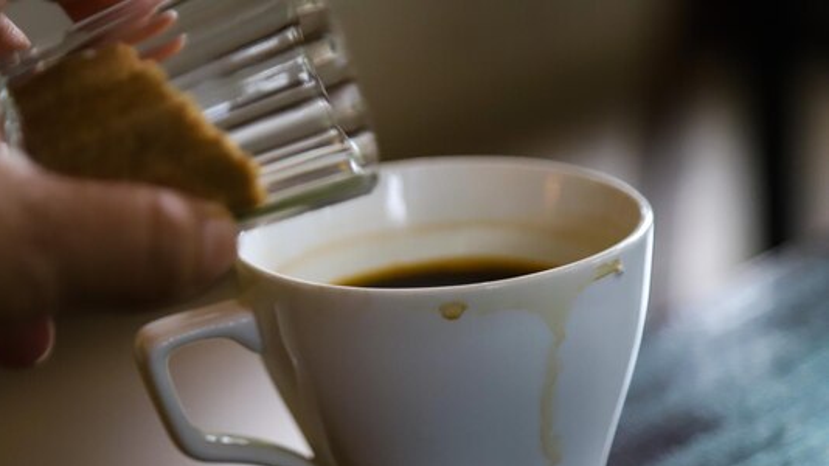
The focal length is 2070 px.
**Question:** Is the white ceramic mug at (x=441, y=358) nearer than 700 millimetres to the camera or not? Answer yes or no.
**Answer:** Yes

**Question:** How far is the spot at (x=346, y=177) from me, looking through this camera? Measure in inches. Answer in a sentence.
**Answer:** The camera is separated from the spot at (x=346, y=177) by 15 inches.

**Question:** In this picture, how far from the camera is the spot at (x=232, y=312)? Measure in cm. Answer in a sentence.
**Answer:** The spot at (x=232, y=312) sits 42 centimetres from the camera.

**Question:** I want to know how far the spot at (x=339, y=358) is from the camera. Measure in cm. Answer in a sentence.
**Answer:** The z-distance from the camera to the spot at (x=339, y=358) is 40 centimetres.

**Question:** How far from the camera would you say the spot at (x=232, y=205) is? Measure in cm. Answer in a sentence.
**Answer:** The spot at (x=232, y=205) appears at a camera distance of 37 centimetres.

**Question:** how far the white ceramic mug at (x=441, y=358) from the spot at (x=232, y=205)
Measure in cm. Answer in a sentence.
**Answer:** The spot at (x=232, y=205) lies at a distance from the white ceramic mug at (x=441, y=358) of about 6 centimetres.

